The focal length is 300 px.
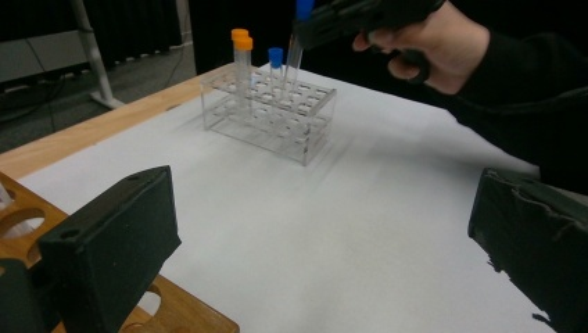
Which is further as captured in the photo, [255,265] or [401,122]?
[401,122]

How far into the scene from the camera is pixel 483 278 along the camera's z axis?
10.30 inches

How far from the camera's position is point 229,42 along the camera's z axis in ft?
4.849

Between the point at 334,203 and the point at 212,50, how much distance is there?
139.7 cm

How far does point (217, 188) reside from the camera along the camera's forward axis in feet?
1.070

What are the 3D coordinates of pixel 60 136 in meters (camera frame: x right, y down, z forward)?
(-0.322, -0.042, 0.411)

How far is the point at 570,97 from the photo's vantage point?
0.285 m

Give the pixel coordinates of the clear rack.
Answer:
(268,114)

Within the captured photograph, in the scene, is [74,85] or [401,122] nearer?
[401,122]

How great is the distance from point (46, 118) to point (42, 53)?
0.343m

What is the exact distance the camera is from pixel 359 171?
0.368 m

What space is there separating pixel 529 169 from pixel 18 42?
1.820 m

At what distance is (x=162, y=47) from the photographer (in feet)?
7.873

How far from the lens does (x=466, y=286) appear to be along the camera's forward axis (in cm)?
25.4

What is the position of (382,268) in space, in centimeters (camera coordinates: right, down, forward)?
(7.7, 8.8, 26.2)

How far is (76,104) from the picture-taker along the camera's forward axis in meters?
1.665

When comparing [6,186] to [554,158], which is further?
[554,158]

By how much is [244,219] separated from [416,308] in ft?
0.547
